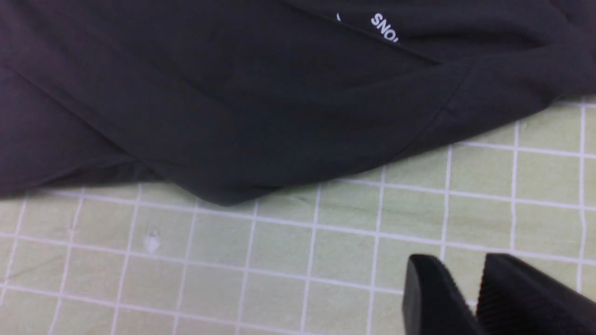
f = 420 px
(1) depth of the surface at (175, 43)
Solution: The camera is 0.36 m from the surface at (175, 43).
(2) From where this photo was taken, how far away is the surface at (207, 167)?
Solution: 0.34 m.
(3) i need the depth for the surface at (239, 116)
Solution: About 0.35 m.
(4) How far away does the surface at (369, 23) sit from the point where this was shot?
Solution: The depth is 0.35 m.
